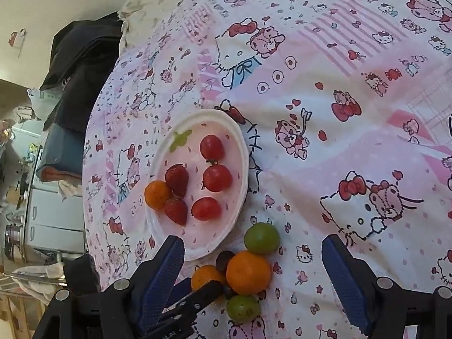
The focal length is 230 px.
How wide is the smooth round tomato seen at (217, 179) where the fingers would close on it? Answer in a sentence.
I'd say 3.5 cm.

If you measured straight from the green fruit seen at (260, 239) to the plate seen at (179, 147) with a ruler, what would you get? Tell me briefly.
Roughly 20.7 cm in a straight line.

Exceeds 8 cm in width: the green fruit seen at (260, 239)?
No.

